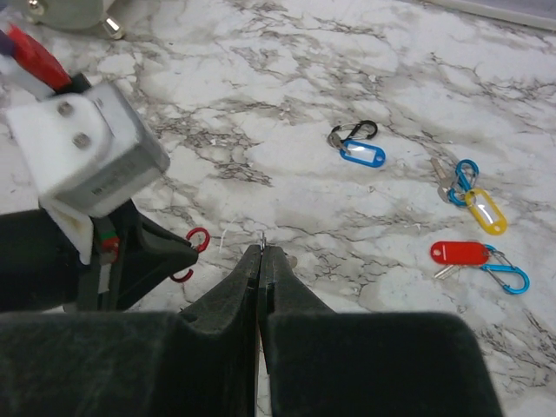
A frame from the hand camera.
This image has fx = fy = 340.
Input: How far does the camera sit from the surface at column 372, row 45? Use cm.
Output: about 43.3cm
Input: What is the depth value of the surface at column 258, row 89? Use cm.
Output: about 42.0cm
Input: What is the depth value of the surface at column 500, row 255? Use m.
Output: about 0.307m
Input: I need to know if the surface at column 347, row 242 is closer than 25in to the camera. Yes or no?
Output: yes
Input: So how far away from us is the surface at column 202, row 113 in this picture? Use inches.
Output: about 16.3in
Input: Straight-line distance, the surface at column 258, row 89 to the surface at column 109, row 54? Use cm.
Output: about 23.1cm
